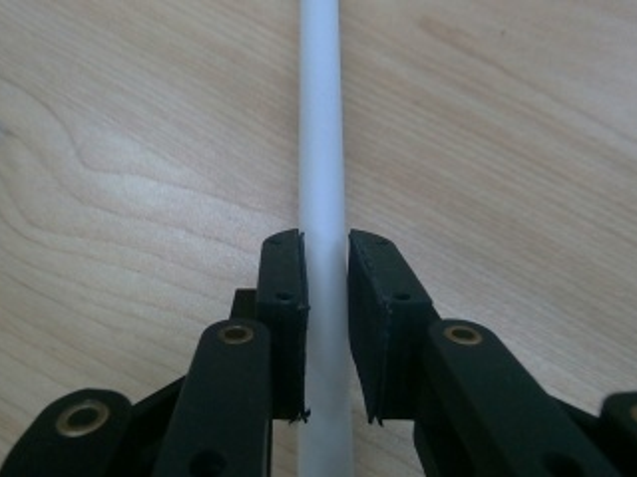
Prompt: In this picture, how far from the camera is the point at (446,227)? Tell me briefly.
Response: Its depth is about 137 mm.

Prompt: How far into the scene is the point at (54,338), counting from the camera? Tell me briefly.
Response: 121 mm.

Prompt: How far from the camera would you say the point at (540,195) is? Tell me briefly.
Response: Somewhere near 142 mm.

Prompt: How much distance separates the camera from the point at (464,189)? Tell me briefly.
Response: Its depth is about 141 mm.

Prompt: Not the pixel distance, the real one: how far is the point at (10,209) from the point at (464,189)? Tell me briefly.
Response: About 146 mm.

